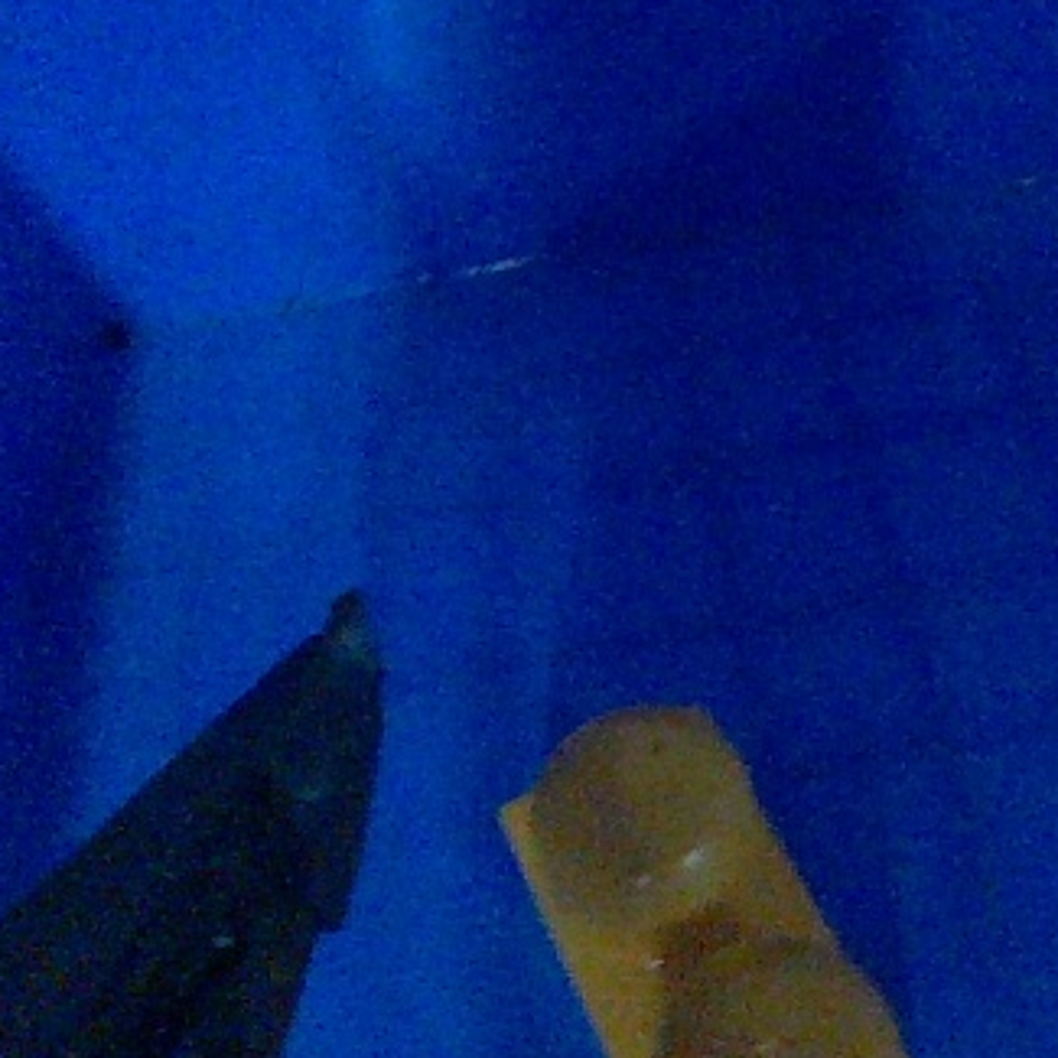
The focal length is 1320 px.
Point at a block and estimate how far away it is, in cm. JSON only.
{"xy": [708, 952], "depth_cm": 15.1}
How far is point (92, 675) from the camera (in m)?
0.24
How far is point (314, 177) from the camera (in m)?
0.26
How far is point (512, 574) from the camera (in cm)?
24.5
